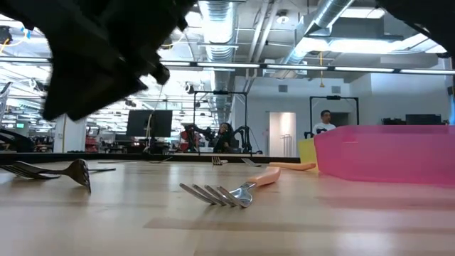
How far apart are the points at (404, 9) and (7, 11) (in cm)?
58.7
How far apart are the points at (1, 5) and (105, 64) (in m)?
0.336
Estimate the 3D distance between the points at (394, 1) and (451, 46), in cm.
11.1
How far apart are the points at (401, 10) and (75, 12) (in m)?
0.392
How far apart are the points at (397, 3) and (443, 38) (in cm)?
8.8
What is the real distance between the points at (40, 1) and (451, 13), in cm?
43.4
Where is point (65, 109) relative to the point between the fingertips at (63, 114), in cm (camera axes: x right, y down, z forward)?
1.7, -0.3, -2.1
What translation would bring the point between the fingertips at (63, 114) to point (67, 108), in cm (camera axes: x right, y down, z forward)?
1.9, -0.4, -2.2
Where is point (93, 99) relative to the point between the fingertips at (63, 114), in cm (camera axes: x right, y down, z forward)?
1.9, -1.6, 1.7
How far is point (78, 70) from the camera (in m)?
0.184
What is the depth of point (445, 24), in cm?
31.4
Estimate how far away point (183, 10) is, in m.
0.204
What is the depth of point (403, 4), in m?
0.314
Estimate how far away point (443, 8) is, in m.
0.297
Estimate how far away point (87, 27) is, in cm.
12.6
